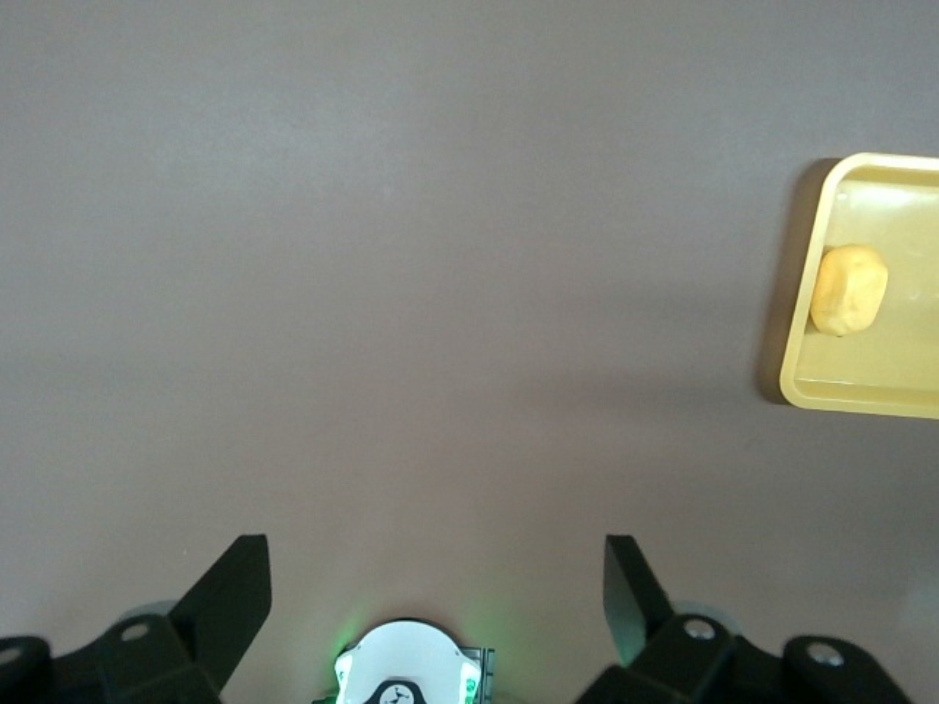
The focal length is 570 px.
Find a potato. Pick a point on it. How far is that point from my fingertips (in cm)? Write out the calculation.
Where the fingertips would meet: at (438, 573), depth: about 16.4 cm
Potato: at (848, 288), depth: about 55.3 cm
Forward = object depth - fingertip depth = 55.3 - 16.4 = 38.9 cm
Right of the fingertips: about 37.8 cm
Down from the fingertips: about -13.1 cm
Distance = sqrt(forward^2 + right^2 + down^2) = sqrt(38.9^2 + 37.8^2 + (-13.1)^2) = 55.8 cm
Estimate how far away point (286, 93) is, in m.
0.566
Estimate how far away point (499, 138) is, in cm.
57.2
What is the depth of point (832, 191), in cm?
55.2
